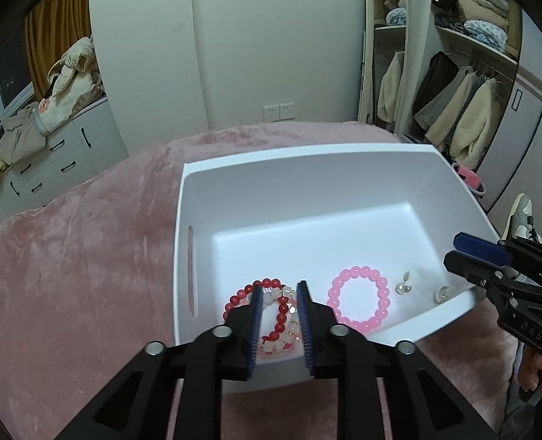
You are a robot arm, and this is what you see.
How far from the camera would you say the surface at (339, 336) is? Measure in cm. roughly 7.1 cm
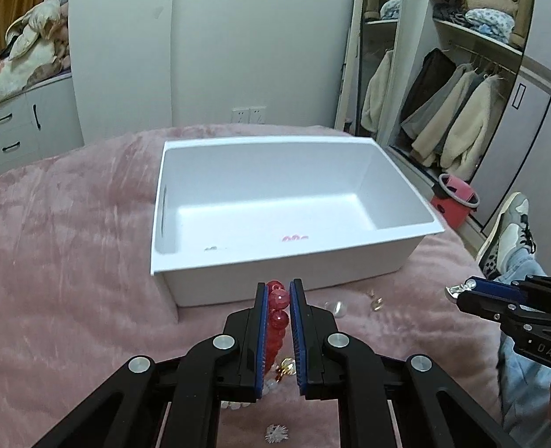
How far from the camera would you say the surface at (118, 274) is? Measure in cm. roughly 27.4 cm
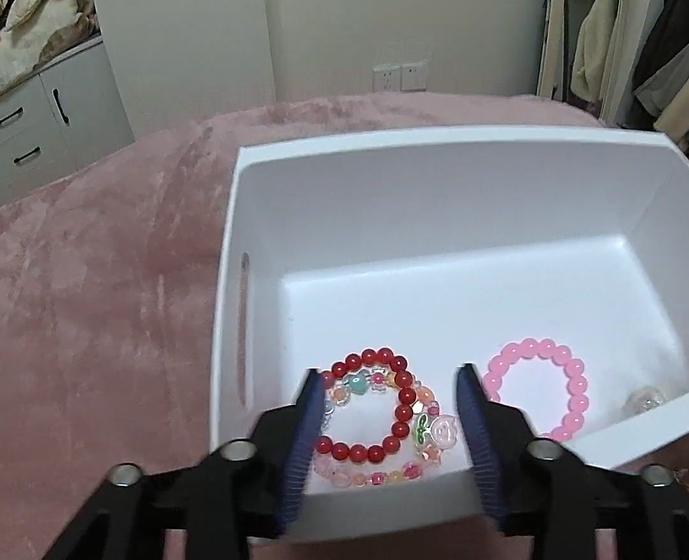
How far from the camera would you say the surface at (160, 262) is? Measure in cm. roughly 27.8 cm
